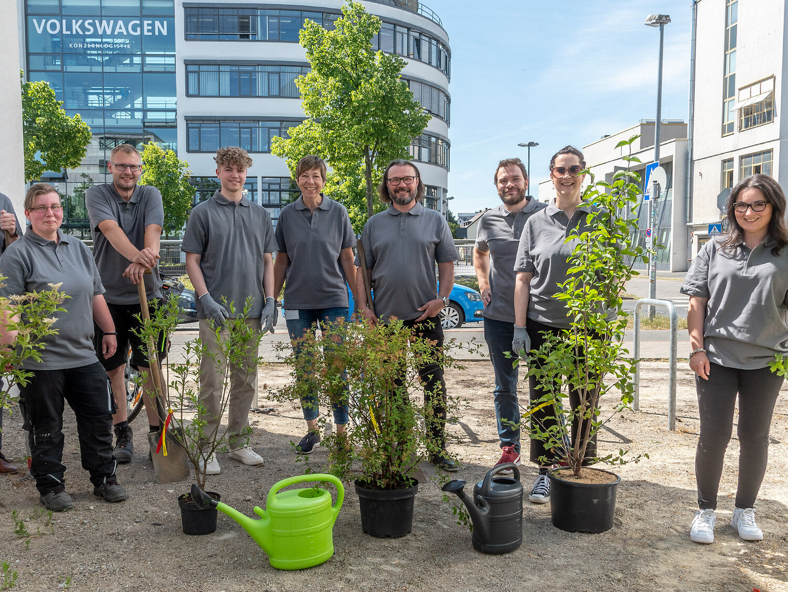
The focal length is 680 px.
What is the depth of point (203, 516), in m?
3.63
